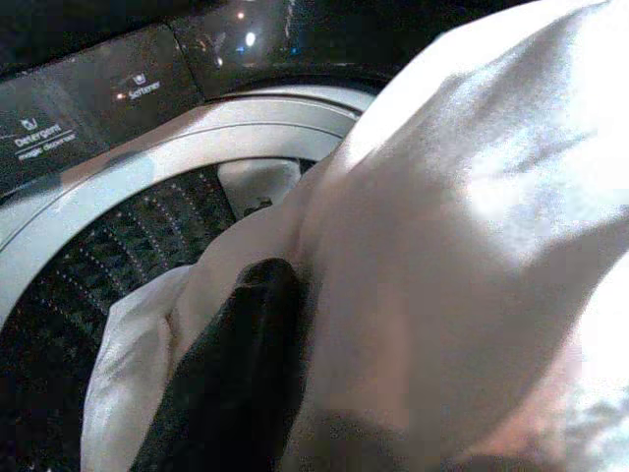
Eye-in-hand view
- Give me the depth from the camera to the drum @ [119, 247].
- around 44.4 cm
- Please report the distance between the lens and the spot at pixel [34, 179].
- around 30.4 cm
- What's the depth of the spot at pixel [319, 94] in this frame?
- around 38.1 cm
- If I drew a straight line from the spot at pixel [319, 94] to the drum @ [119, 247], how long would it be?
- around 27.7 cm
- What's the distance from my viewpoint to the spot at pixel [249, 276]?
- around 8.7 cm
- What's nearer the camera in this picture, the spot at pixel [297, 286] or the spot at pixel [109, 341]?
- the spot at pixel [297, 286]
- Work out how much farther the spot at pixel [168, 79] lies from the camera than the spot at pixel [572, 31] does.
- around 24.7 cm
